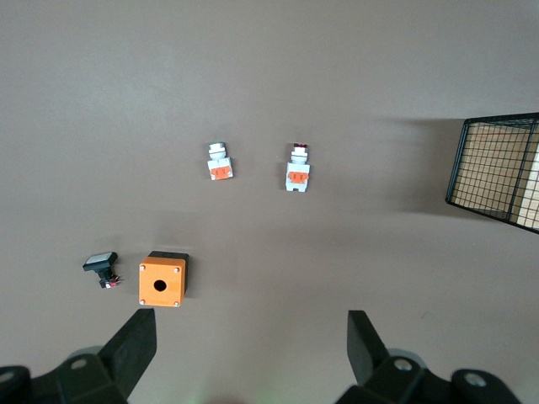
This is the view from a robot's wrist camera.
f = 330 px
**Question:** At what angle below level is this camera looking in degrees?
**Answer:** 78

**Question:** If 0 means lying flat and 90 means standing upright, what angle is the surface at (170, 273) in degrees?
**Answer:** 1

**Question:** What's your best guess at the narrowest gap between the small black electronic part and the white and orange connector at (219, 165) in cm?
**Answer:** 23.3

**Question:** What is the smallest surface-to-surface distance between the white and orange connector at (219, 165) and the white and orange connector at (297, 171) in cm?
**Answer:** 9.2

